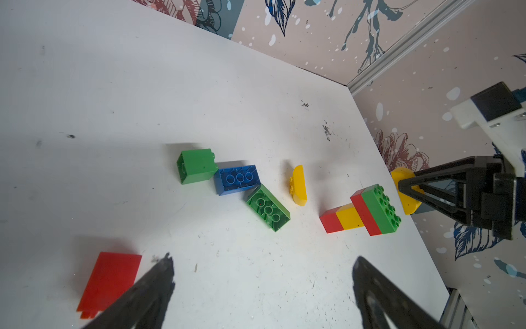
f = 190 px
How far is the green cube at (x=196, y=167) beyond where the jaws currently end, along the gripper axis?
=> 13.9 cm.
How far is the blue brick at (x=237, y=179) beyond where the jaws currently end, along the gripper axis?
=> 17.5 cm.
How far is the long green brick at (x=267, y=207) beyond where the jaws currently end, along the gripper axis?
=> 15.8 cm.
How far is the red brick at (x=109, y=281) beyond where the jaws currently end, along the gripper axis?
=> 3.0 cm.
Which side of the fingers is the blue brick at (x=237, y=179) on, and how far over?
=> 3.6 cm to the left.
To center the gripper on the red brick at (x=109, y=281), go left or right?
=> Left.
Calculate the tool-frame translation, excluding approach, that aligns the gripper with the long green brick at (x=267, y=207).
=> 0.9 cm to the right / 9.8 cm down.
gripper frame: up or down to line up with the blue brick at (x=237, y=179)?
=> Down.
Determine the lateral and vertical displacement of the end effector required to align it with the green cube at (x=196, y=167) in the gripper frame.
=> 8.1 cm to the left / 2.2 cm down.
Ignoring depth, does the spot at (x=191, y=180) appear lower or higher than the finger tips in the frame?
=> Higher.
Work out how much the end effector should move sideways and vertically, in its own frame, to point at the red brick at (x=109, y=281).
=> 12.4 cm to the left / 6.2 cm down.
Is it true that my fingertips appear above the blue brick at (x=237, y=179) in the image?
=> No.
